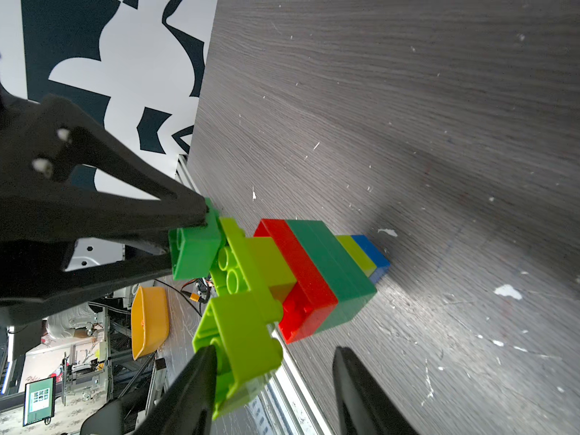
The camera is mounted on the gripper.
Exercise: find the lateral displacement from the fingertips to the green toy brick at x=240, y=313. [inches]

0.6 inches to the left

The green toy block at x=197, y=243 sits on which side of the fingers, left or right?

left

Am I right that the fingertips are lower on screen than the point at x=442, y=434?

no

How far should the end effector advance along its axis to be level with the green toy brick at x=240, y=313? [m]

0.009 metres

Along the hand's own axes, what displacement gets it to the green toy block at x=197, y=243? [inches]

1.7 inches to the left, 0.9 inches up, 1.6 inches forward

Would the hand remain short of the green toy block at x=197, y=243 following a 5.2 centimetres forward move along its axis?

no

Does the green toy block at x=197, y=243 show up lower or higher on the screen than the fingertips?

higher

